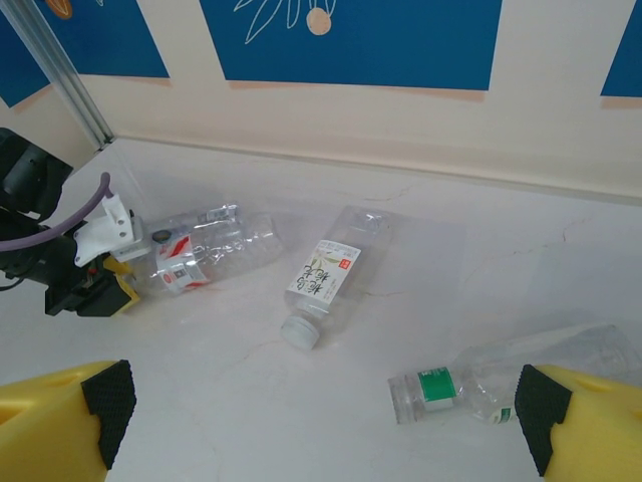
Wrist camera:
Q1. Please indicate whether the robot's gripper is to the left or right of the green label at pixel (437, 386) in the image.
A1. Left.

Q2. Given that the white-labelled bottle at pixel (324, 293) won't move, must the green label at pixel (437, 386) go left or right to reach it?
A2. Left.

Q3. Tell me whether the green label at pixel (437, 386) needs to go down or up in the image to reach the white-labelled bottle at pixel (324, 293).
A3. Up.

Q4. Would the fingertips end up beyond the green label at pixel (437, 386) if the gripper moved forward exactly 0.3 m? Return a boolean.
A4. True

